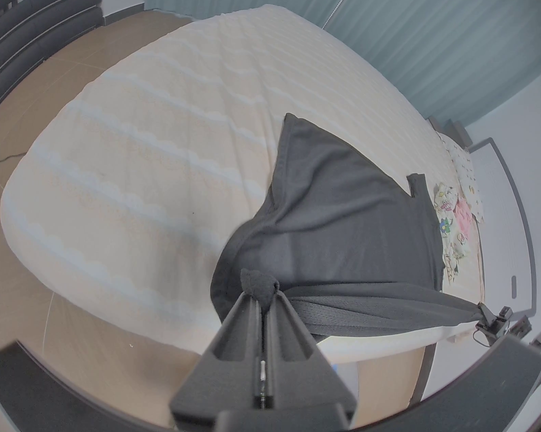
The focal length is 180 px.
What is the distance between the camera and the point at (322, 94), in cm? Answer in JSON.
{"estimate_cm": 35.8}
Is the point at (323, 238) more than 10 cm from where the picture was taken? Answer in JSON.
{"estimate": true}
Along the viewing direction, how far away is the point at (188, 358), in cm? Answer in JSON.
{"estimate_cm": 13.6}
